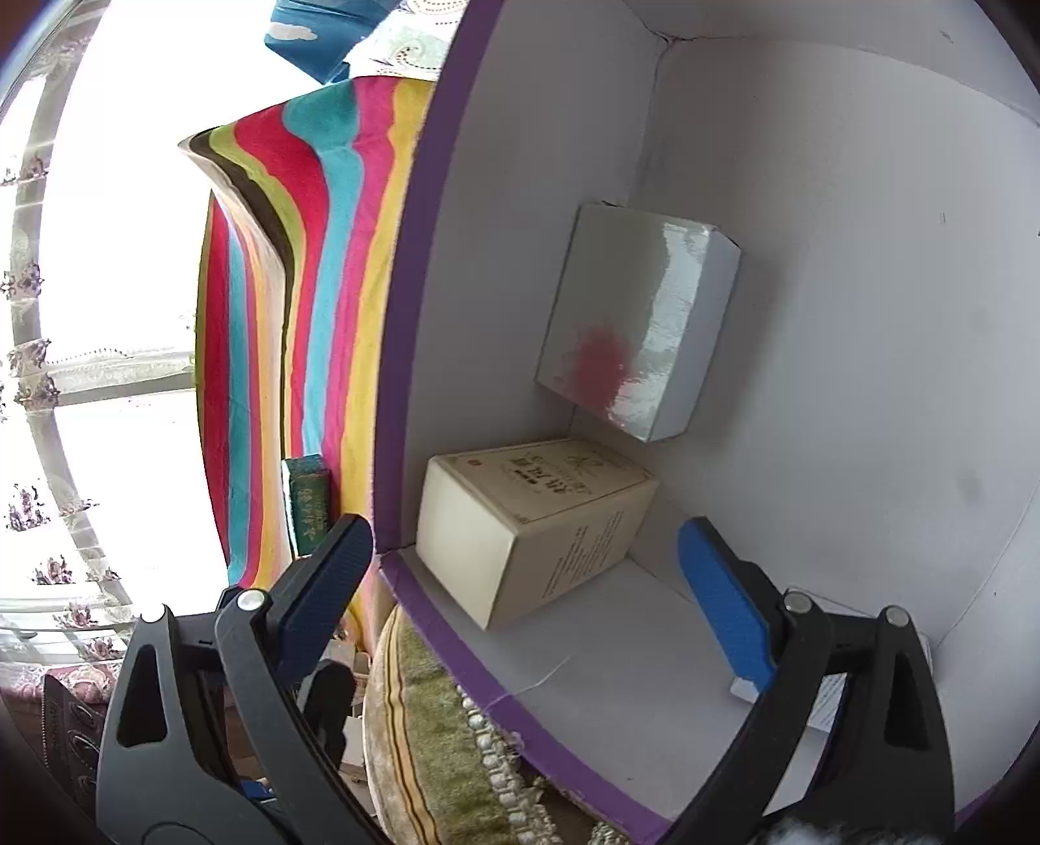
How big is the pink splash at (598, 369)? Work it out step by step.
True size ≈ 2.6 cm
Opposite edges: (580, 405), (616, 334)
Size in the image = √((616 − 580)² + (405 − 334)²) = 80 px
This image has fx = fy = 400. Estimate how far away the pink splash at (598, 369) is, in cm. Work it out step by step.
Distance from the camera = focal length × true size ÷ size in the image = 400 × 2.6 ÷ 80 = 13.0 cm
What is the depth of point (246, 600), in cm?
6.1
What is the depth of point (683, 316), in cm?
10.3
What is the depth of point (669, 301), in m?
0.106
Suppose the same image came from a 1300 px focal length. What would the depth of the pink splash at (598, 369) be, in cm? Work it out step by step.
Distance from the camera = focal length × true size ÷ size in the image = 1300 × 2.6 ÷ 80 = 42.2 cm
